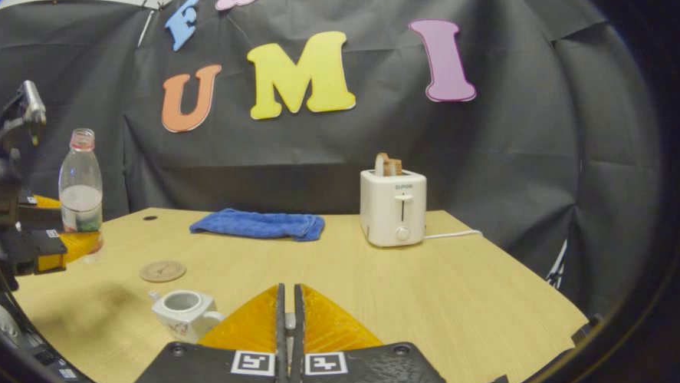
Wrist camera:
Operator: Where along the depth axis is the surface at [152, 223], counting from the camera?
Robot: 639mm
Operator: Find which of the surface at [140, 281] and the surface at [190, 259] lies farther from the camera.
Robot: the surface at [190, 259]
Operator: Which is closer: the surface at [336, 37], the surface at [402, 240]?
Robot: the surface at [402, 240]
